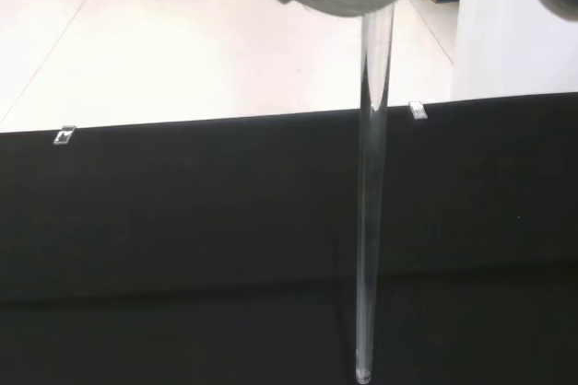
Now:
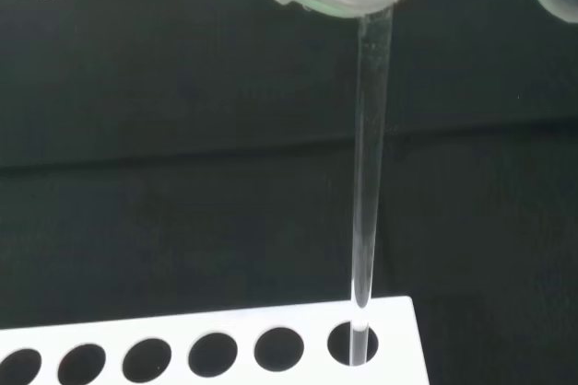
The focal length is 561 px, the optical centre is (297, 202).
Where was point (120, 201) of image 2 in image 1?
[125, 332]
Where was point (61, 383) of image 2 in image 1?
out of view
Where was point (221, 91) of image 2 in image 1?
[212, 234]
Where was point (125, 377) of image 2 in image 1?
out of view
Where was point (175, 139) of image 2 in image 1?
[173, 276]
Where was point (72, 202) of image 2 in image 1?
[83, 332]
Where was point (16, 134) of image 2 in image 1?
[33, 270]
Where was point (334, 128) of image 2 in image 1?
[306, 269]
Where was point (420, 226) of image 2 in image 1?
[377, 356]
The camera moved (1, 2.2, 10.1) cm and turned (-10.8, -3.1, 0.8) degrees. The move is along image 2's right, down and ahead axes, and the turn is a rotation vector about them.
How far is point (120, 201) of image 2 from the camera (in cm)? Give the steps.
In image 1: (125, 332)
Lens distortion: small
Corrected for the turn = (125, 332) rotated by (10.8, 3.1, -0.8) degrees = (163, 225)
Disparity in x = 163 - 120 = 43 px
Pixels from centre = 163 - 297 = -134 px
Depth = (focal length * move right - pixels from centre * move ahead) / disparity = (561 * 1 - (-134) * 10.1) / 43 = (561 - (-1353.4)) / 43 = 1914.4 / 43 = 44.5 cm
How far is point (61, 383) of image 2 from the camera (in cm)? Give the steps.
In image 1: out of view, so can't triangulate
Estimated depth ~ 24.7 cm
